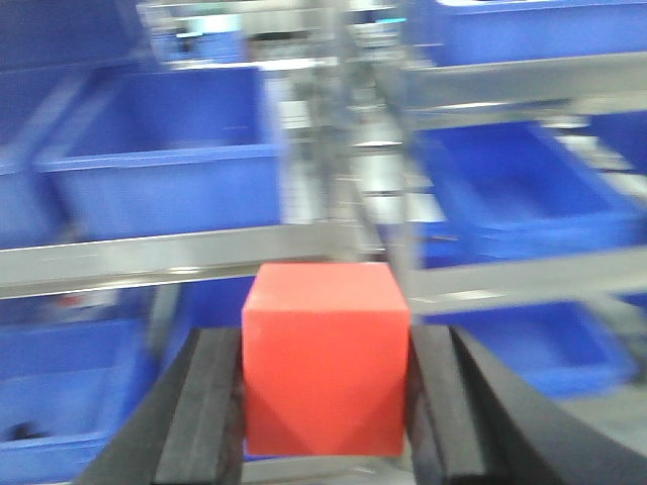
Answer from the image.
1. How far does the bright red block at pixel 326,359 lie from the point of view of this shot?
102 millimetres
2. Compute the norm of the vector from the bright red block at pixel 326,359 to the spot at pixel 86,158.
789 millimetres
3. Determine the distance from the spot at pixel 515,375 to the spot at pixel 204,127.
1191 millimetres
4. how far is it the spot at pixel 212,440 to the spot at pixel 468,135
1358 millimetres
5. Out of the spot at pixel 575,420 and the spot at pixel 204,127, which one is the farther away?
The spot at pixel 204,127
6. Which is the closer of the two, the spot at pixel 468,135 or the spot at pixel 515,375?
The spot at pixel 515,375
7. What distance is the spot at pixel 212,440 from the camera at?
77 millimetres
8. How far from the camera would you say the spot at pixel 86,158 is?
785 millimetres
